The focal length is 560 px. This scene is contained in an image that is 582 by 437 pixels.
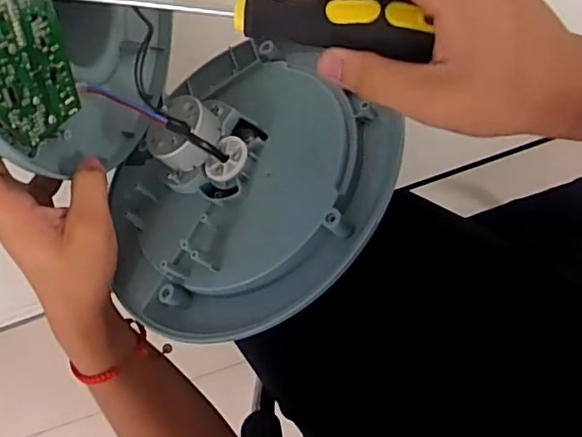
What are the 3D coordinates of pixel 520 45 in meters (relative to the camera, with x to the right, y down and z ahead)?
(0.099, -0.074, 0.242)

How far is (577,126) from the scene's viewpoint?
0.877 feet

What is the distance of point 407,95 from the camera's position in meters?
0.259

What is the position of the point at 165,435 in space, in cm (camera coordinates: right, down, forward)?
(-9.4, 16.2, 42.2)

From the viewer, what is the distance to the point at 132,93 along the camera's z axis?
0.459m

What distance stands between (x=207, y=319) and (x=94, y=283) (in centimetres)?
7.8

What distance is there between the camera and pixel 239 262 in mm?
359

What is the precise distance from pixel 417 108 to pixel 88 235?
216 millimetres

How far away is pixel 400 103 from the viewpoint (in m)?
0.261

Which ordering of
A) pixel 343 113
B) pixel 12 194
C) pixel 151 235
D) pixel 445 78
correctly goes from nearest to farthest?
pixel 445 78, pixel 12 194, pixel 343 113, pixel 151 235

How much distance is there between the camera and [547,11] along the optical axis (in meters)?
0.267

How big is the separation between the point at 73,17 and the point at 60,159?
140 millimetres

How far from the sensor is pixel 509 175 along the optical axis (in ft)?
3.423

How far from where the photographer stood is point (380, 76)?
260mm

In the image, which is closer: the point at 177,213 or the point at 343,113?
the point at 343,113

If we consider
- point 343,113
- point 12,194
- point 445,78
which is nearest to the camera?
point 445,78

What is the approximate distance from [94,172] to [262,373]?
34.4 cm

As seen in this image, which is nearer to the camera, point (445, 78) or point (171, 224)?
point (445, 78)

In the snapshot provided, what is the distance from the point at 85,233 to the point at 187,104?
11.0 centimetres

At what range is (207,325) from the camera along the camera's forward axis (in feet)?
1.196

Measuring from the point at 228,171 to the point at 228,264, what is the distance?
6.3 centimetres

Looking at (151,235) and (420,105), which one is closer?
(420,105)

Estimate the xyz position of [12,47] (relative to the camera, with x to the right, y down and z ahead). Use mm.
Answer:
(-150, -92, 306)
